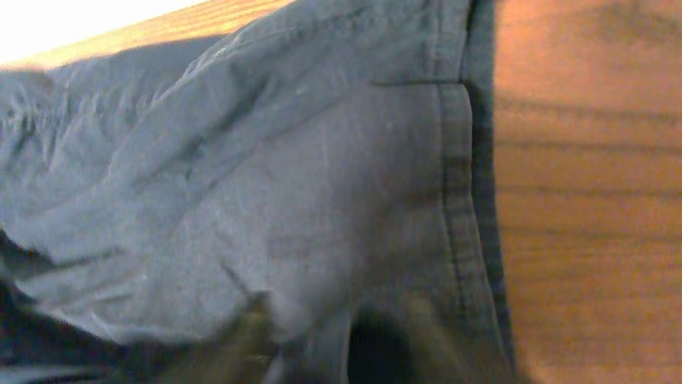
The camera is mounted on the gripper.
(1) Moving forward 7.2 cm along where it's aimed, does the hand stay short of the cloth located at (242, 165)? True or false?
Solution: true
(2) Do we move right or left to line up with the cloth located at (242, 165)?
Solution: left
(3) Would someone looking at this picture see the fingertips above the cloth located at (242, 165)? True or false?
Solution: false
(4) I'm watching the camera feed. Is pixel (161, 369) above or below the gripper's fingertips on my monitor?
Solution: below
